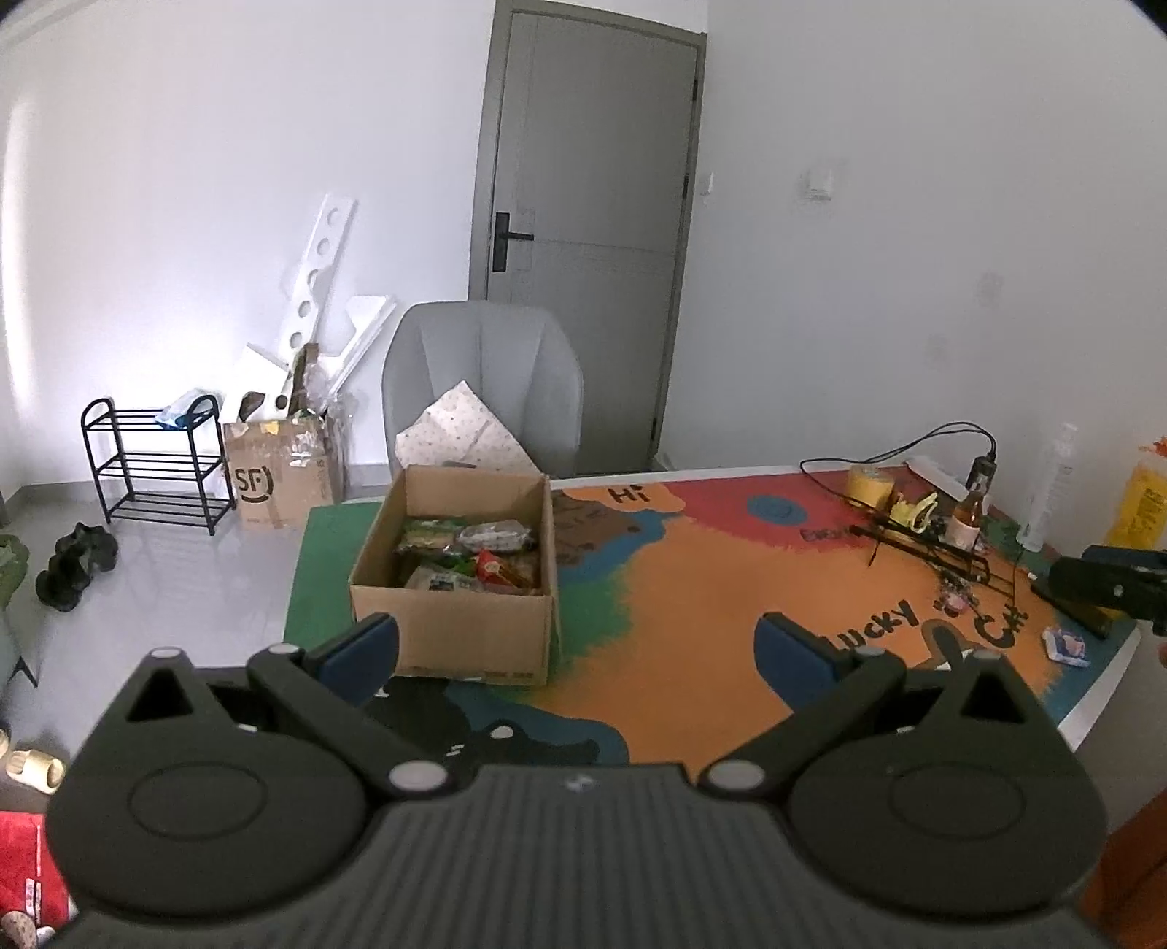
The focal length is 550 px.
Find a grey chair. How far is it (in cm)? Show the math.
Location: (486, 380)
Edges: (381, 385), (583, 390)
Size in pixels = √((583 − 381)² + (390 − 385)²) = 202 px
Actual size ≈ 45.9 cm
Distance = focal length × actual size ÷ size in pixels = 550 × 45.9 ÷ 202 = 125.0 cm
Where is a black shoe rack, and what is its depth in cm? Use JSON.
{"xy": [153, 468], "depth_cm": 180.0}
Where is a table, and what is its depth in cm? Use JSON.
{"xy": [701, 657], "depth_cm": 47.9}
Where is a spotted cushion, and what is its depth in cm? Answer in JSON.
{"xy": [467, 433], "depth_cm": 121.0}
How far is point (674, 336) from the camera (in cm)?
225.5
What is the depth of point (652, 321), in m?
2.208
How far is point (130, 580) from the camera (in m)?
1.435
